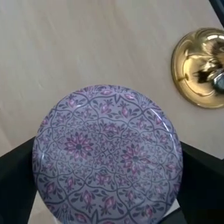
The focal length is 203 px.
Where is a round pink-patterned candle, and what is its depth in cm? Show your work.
Location: (107, 149)
Edges: (32, 154), (182, 154)
Size in the image = 182 - 32 = 150 px
Actual size ~ 6.0 cm
Distance = focal length * actual size / size in the image = 203 * 6.0 / 150 = 8.1 cm
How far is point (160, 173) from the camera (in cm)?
7.6
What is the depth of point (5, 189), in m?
0.06
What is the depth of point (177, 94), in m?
0.32
